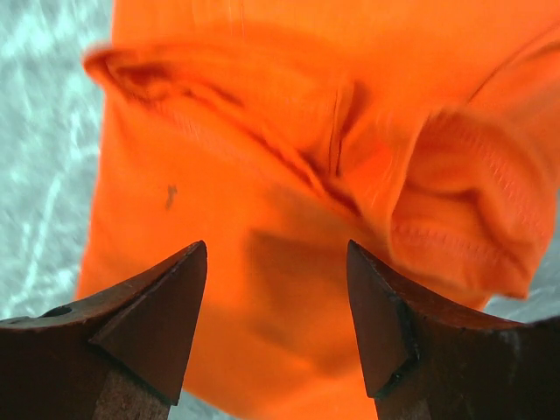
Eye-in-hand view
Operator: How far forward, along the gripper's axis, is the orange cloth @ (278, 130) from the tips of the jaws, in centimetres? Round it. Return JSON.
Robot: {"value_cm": 5}
